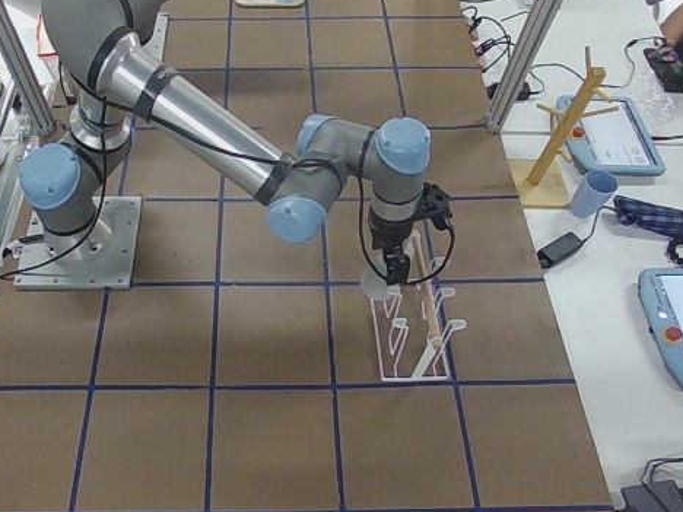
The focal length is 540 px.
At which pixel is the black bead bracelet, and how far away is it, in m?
(672, 247), 1.307 m
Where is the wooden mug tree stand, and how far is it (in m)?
(543, 181), 1.400 m
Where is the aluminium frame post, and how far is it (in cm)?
(536, 35), 116.9 cm
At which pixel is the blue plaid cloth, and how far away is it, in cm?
(664, 222), 130.5 cm
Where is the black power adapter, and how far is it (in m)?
(569, 242), 1.299 m
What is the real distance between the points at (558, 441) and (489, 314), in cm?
28.1
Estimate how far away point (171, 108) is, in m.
0.71
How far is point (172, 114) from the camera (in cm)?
71.2
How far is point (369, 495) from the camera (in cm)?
95.8
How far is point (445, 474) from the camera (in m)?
0.98
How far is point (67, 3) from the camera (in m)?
0.68
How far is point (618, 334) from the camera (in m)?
1.20
